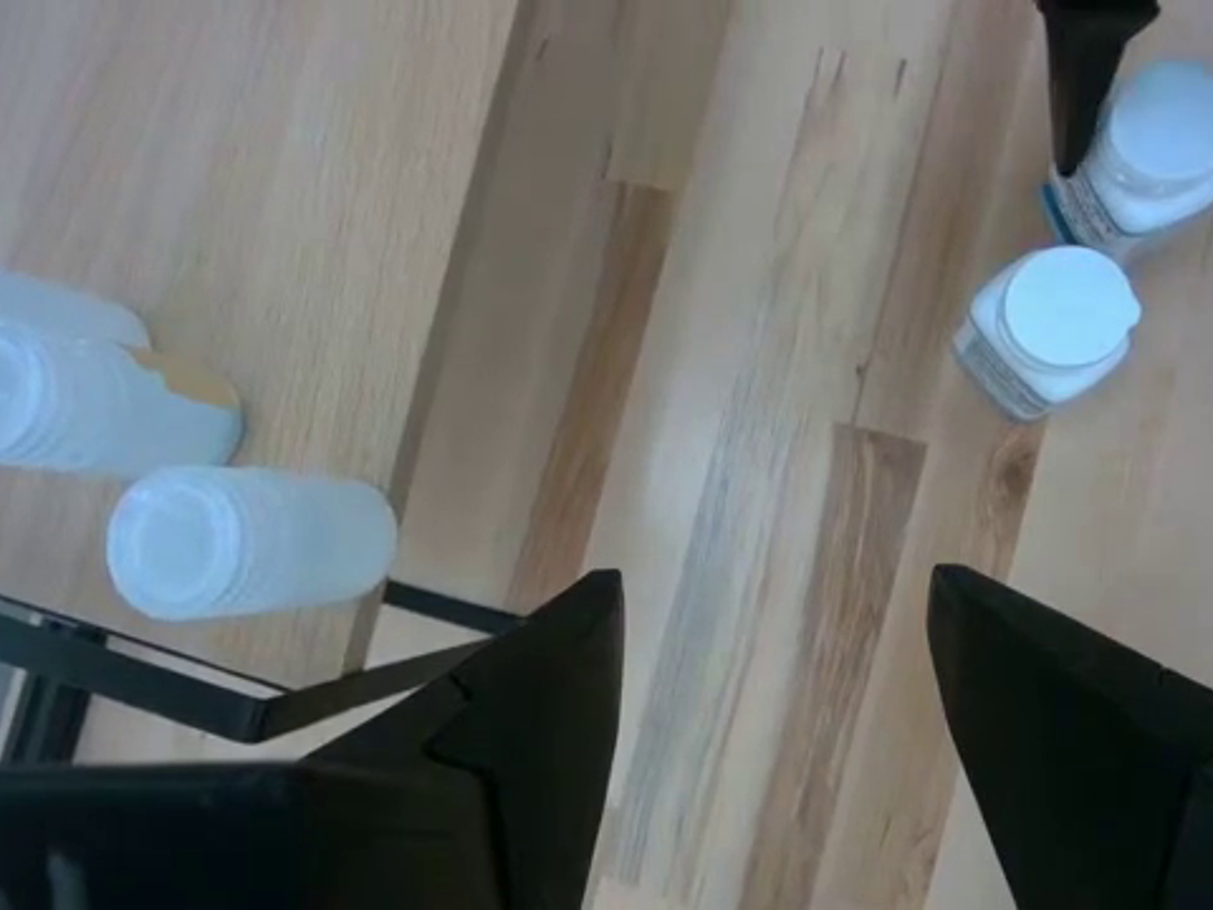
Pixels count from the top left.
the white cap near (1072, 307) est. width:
4 centimeters
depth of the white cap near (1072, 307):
26 centimeters
